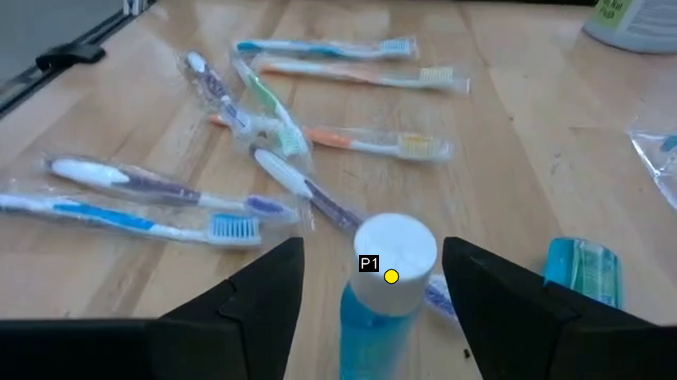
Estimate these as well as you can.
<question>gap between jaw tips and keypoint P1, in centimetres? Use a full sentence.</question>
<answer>The separation between the fingertips and keypoint P1 measures 2.4 centimeters.</answer>
